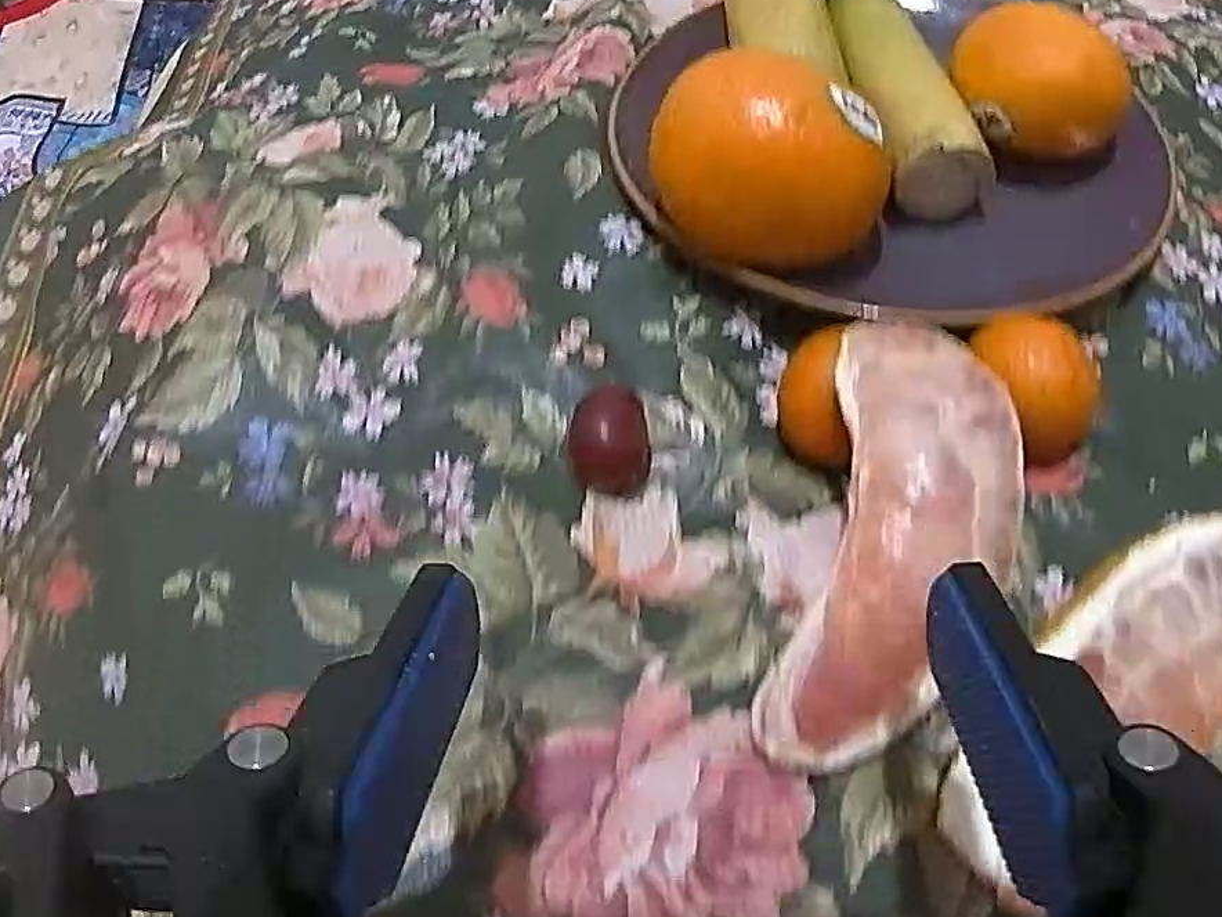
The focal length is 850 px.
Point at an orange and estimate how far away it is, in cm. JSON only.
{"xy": [770, 166], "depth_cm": 20.6}
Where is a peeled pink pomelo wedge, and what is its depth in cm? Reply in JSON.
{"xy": [931, 422], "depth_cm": 17.7}
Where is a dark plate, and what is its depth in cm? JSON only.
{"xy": [1054, 234], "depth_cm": 25.1}
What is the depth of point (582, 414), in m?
0.201
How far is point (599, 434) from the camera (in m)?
0.198
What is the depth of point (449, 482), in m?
0.199
